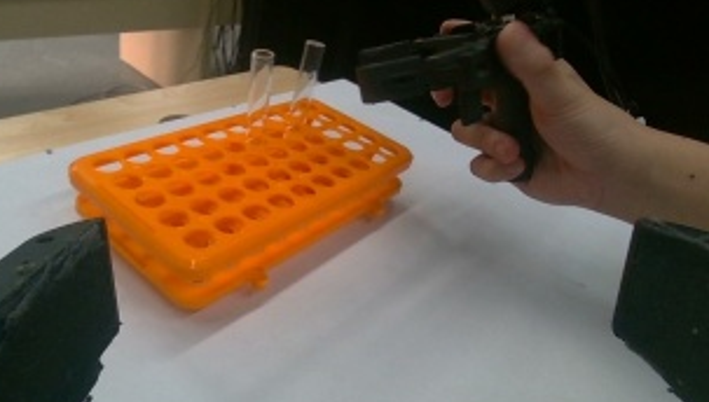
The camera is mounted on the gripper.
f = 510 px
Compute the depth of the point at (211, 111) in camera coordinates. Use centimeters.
51 cm
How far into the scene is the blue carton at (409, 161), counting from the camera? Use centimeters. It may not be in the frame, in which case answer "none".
none
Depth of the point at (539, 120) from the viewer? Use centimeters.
33 cm
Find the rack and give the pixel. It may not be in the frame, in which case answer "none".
(235, 197)
